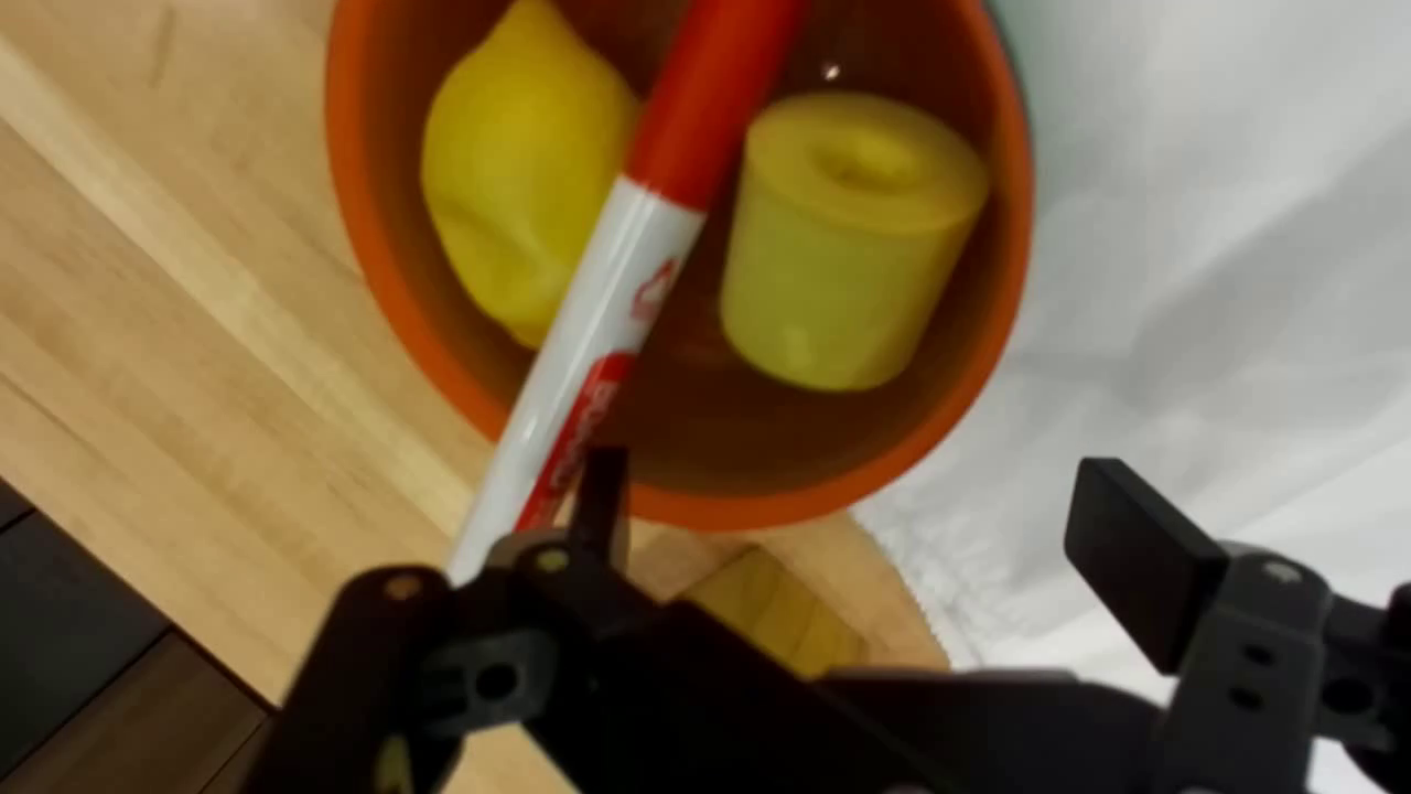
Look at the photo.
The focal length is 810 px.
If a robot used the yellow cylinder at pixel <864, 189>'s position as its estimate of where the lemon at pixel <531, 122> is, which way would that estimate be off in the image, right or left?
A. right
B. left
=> A
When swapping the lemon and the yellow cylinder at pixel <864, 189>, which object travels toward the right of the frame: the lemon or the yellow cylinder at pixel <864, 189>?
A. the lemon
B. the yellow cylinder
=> A
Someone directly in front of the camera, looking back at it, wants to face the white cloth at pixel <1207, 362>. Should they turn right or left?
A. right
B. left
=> B
